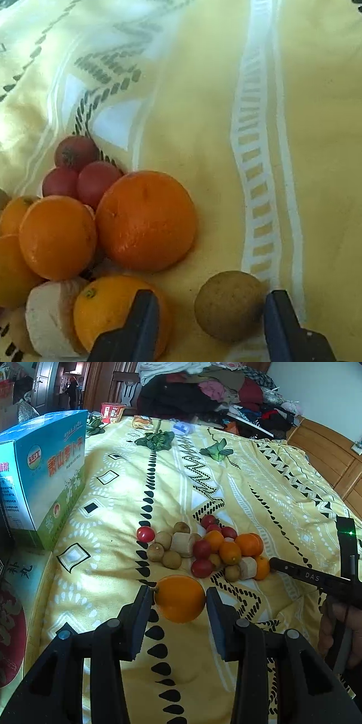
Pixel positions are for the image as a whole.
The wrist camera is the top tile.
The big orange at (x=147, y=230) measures 4.2 cm across.
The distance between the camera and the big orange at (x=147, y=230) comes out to 13.9 cm.
